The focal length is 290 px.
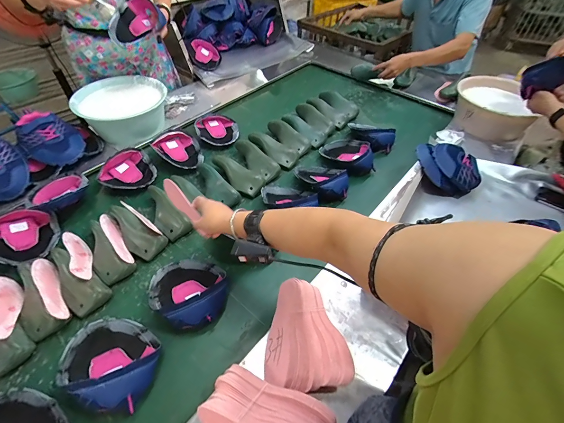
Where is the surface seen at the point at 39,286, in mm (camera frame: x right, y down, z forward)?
(-532, 164, 631)

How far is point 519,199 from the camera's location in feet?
2.895

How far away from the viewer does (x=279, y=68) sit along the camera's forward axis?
1.820 metres

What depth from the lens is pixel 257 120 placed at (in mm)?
1296

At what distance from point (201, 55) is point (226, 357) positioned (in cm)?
144.6

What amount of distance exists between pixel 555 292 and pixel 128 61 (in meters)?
1.405

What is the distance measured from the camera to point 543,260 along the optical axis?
0.545ft

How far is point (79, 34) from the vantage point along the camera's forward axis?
1069 mm

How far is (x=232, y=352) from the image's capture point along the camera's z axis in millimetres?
594

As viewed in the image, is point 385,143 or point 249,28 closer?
point 385,143

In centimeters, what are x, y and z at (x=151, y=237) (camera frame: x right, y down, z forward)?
(-33.4, 6.6, 73.6)

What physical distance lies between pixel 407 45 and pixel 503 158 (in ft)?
4.500

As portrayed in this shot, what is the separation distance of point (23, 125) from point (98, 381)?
0.805 meters

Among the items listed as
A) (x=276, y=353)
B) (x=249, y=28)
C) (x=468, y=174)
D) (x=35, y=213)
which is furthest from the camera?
(x=249, y=28)

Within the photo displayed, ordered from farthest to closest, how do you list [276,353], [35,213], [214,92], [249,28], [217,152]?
[249,28] > [214,92] > [217,152] > [35,213] > [276,353]

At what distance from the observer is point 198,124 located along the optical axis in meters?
1.065

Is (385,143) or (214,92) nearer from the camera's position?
(385,143)

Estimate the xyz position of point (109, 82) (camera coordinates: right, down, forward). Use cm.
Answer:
(-66.7, -50.1, 111.3)

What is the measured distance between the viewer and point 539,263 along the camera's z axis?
16.6 cm

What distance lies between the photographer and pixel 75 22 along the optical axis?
3.336 ft

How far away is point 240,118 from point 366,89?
0.680 m

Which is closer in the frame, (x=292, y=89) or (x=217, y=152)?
(x=217, y=152)

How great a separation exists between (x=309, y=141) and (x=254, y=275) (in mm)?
579
